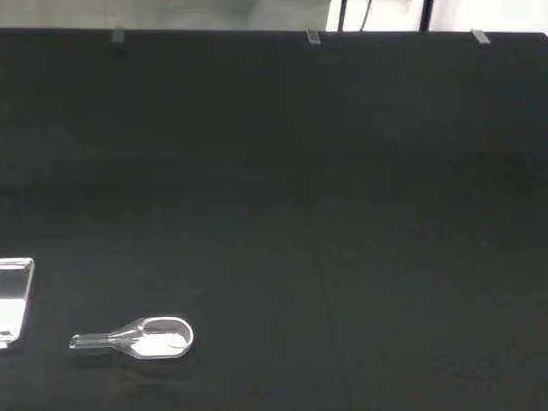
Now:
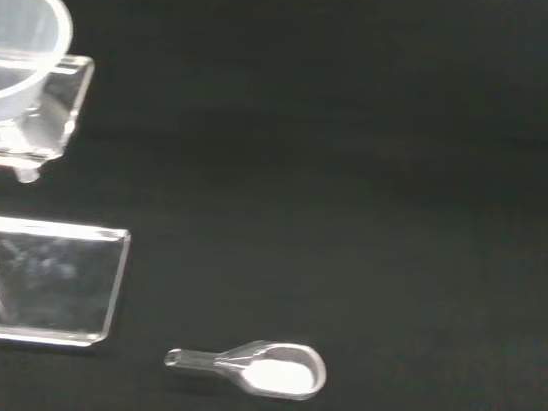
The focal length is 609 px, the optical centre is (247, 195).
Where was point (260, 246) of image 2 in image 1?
[141, 257]
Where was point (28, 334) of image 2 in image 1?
out of view
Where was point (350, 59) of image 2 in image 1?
[206, 115]
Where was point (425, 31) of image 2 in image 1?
[263, 90]
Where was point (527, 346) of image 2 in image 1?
[343, 299]
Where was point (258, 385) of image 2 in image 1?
[142, 352]
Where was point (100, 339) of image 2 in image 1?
[13, 339]
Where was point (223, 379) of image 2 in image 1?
[116, 353]
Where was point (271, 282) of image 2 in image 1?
[151, 281]
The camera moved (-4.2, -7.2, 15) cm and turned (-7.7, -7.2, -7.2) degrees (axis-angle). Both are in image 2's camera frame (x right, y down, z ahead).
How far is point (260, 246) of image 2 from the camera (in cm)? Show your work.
Same point in image 1: (141, 257)
Lens distortion: small
Without the rotation = (141, 257) rotated by (7.7, 7.2, 7.2) degrees = (217, 166)
Disparity in y = 166 - 246 = -80 px
Pixels from centre = 166 - 195 = -29 px
Depth = (focal length × move down - pixels from centre × move ahead) / disparity = (609 × (-7.2) - (-29) × 15) / (-80) = (-4384.8 - (-435)) / (-80) = -3949.8 / (-80) = 49.4 cm
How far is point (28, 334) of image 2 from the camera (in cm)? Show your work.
Same point in image 1: out of view, so can't triangulate
Estimated depth ≈ 43.2 cm
